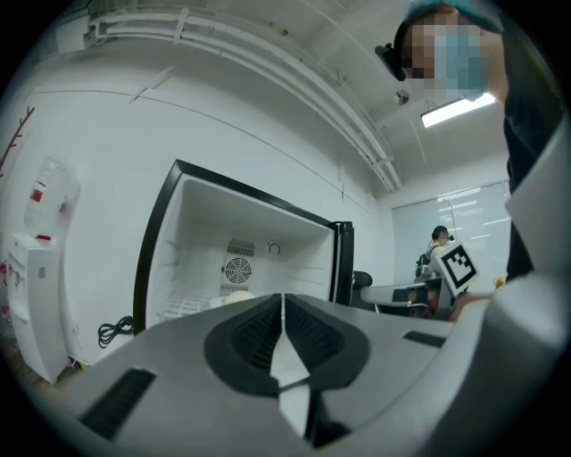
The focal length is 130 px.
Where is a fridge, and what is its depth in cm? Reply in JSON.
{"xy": [219, 236], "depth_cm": 38.8}
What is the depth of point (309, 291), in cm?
36.7
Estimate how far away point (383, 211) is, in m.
2.325
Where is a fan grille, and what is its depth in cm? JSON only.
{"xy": [238, 270], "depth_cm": 39.2}
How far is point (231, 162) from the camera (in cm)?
88.6
